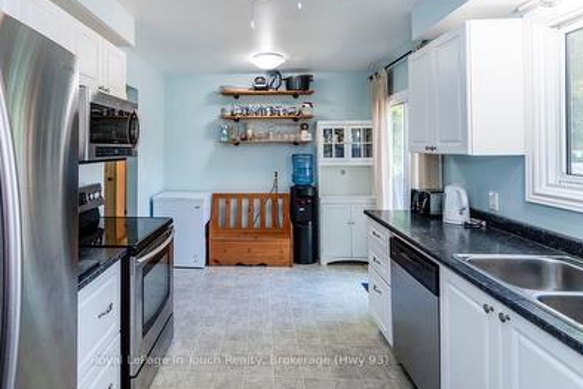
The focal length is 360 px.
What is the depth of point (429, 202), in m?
2.727
